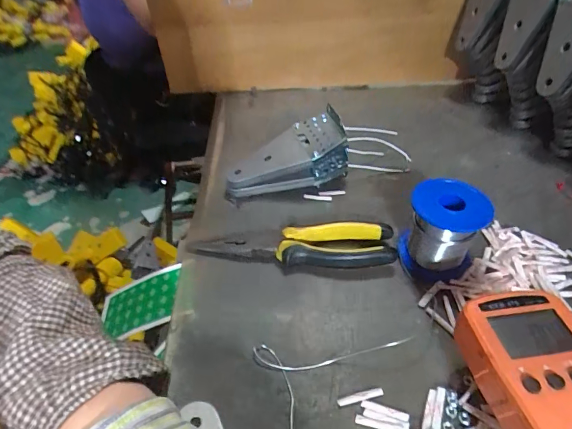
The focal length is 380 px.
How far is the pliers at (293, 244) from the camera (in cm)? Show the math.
Edge pixels: (188, 248), (395, 248)
Real size across the view ≈ 19.0 cm
Size in pixels = 395 - 188 = 207 px
Depth = focal length · real size / size in pixels = 380 · 19.0 / 207 = 34.9 cm
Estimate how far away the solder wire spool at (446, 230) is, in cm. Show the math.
Edge pixels: (446, 178), (446, 281)
Real size across the view ≈ 8.7 cm
Size in pixels = 281 - 178 = 103 px
Depth = focal length · real size / size in pixels = 380 · 8.7 / 103 = 32.1 cm
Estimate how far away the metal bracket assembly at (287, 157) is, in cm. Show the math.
Edge pixels: (226, 196), (343, 126)
Real size across the view ≈ 15.2 cm
Size in pixels = √((343 - 226)² + (196 - 126)²) = 136 px
Depth = focal length · real size / size in pixels = 380 · 15.2 / 136 = 42.5 cm
